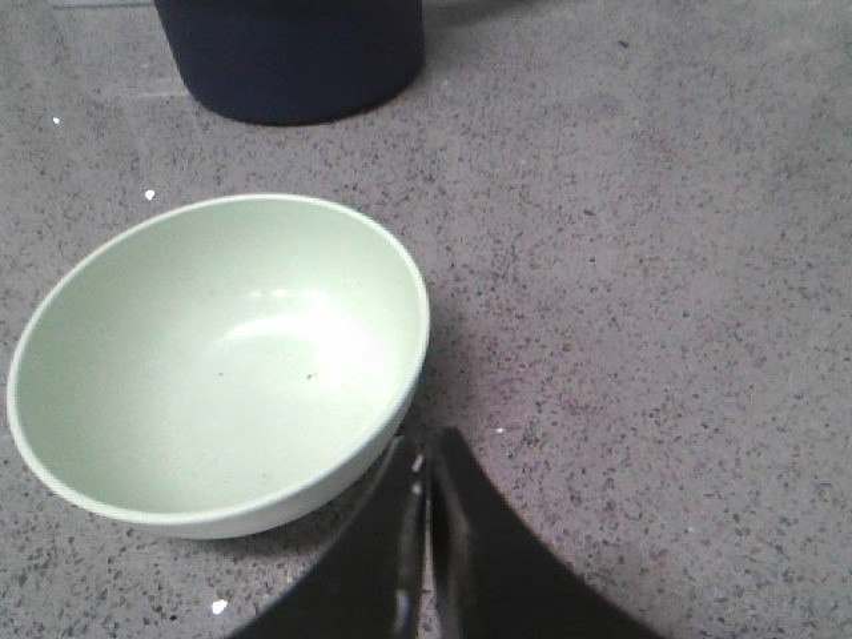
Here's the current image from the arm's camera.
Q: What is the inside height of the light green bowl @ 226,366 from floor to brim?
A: 5.5 cm
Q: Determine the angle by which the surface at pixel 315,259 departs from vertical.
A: 18°
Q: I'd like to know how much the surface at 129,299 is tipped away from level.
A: 74°
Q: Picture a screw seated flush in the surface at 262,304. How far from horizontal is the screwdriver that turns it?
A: 49°
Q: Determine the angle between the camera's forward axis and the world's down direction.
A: 40°
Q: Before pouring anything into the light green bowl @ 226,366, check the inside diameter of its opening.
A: 13.1 cm
